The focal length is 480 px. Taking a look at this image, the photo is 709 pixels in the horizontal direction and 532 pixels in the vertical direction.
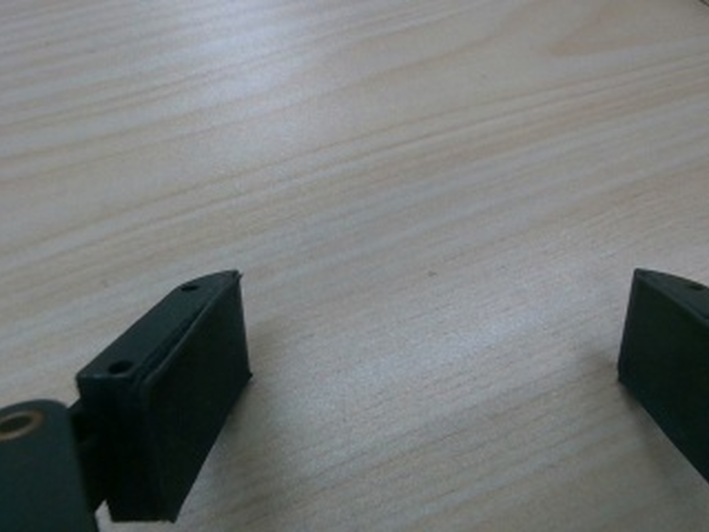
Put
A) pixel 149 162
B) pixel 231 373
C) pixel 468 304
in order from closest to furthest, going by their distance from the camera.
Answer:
pixel 231 373 → pixel 468 304 → pixel 149 162

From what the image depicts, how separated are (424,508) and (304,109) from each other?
11.3cm

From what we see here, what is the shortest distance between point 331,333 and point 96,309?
0.192ft

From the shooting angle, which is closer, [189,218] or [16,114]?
[189,218]

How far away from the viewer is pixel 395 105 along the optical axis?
0.14 m

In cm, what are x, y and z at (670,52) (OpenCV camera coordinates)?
(10.4, -7.1, 14.9)

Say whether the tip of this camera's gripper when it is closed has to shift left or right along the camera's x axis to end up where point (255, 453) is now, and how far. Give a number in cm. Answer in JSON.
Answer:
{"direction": "left", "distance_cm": 4.0}

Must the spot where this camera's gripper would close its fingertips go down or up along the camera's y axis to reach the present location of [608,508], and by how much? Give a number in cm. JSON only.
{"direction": "down", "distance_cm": 4.1}

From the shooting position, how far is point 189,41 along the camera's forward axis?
0.543 feet

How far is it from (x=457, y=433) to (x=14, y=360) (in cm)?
10.4

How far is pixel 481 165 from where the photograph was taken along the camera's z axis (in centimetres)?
13.3

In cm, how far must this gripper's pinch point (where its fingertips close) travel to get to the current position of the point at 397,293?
1.1

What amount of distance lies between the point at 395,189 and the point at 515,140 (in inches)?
1.52

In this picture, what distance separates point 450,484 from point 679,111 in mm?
127

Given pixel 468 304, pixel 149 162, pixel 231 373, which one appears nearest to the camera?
pixel 231 373

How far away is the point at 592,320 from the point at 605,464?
0.105 ft

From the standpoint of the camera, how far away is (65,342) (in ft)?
0.39

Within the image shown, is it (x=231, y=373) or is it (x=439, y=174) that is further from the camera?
(x=439, y=174)

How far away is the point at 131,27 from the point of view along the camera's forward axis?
171 mm

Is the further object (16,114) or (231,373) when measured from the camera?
(16,114)

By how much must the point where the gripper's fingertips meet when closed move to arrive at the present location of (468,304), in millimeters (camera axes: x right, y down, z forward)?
(8, 2, 2)

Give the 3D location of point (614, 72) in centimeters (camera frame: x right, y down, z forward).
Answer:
(8.3, -6.2, 14.6)

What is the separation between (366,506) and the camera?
97mm

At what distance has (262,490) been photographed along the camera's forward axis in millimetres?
100

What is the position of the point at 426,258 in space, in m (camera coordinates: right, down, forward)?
(0.019, -0.002, 0.121)

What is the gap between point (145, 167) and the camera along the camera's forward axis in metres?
0.14

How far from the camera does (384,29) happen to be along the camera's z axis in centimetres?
16.2
